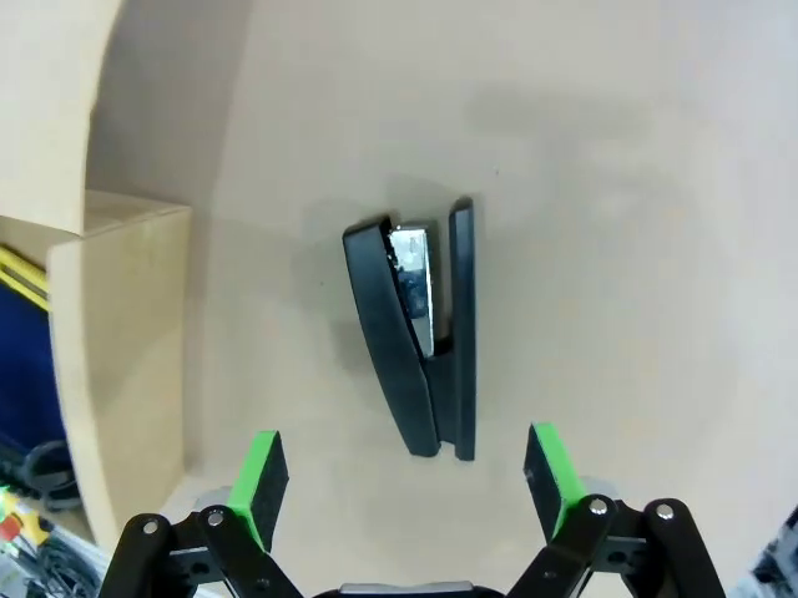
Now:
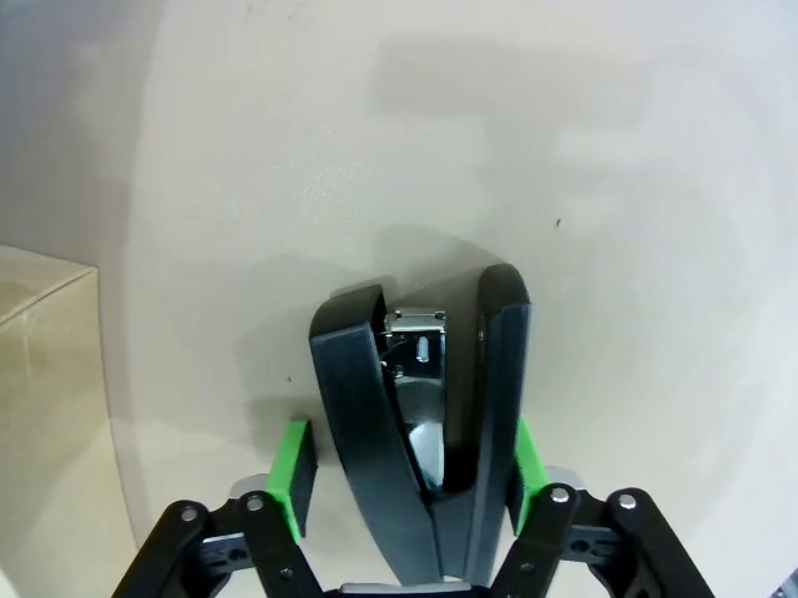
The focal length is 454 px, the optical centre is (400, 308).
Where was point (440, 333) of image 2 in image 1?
[423, 234]
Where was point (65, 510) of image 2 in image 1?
[140, 388]
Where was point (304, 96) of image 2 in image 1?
[343, 94]
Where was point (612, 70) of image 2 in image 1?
[541, 72]
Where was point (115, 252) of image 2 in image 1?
[208, 195]
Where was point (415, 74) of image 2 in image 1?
[412, 80]
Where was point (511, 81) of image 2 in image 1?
[472, 83]
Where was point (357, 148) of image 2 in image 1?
[375, 127]
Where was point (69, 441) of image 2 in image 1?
[154, 332]
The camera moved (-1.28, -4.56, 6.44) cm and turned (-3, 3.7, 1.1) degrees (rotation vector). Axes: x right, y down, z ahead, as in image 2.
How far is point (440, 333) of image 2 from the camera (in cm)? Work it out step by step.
Same point in image 1: (423, 234)
Lens distortion: small
Corrected for the turn = (423, 234) rotated by (3, -3.7, -1.1) degrees = (392, 209)
Shift in y = 209 - 333 = -124 px
Pixels from centre = 209 - 308 = -99 px
Depth = (focal length * move down - pixels from centre * move ahead) / shift = (454 * (-4.56) - (-99) * 6.44) / (-124) = (-2070.24 - (-637.56)) / (-124) = -1432.68 / (-124) = 11.6 cm
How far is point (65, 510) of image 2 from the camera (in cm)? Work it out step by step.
Same point in image 1: (140, 388)
Lens distortion: too large to triangulate
Estimated depth: about 12.9 cm
